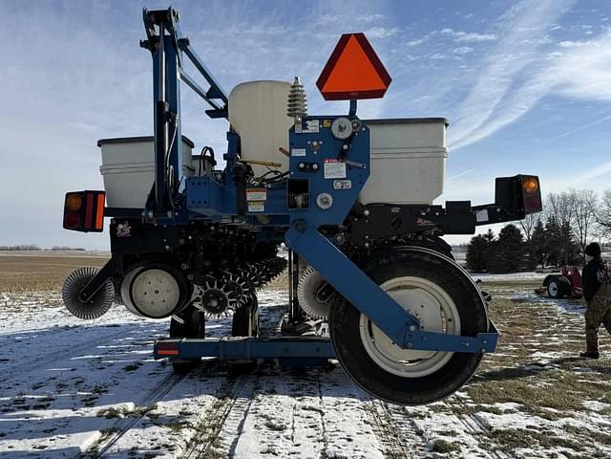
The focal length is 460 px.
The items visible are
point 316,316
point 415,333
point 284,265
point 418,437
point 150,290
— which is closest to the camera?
point 415,333

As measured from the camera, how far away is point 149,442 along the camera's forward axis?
354 centimetres

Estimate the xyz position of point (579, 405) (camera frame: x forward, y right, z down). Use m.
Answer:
(4.42, 2.64, 1.70)

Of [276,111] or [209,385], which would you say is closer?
[276,111]

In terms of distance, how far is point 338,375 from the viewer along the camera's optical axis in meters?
5.50

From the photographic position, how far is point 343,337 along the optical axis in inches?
101

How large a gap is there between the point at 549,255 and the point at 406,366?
53216 millimetres

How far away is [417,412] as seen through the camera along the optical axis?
4184mm

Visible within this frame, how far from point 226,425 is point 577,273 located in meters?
14.2

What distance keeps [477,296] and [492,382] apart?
323 centimetres

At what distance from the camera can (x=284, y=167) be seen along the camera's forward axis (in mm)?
3680

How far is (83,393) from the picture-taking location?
478cm

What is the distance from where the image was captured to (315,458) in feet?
10.7

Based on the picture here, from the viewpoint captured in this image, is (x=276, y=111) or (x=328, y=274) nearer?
(x=328, y=274)

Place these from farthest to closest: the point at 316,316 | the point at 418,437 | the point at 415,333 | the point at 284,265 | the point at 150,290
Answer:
the point at 284,265
the point at 316,316
the point at 150,290
the point at 418,437
the point at 415,333

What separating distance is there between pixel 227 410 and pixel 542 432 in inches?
107

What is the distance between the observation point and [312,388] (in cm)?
496

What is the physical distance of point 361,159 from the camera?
2.68m

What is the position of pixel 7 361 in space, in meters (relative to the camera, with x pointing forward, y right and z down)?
(6.22, -4.04, 1.79)

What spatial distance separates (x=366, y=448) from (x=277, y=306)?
27.9ft

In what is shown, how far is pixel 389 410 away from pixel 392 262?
7.48 feet

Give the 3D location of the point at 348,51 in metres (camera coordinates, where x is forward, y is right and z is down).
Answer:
(2.69, 0.25, -1.04)

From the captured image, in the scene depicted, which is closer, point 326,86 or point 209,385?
point 326,86
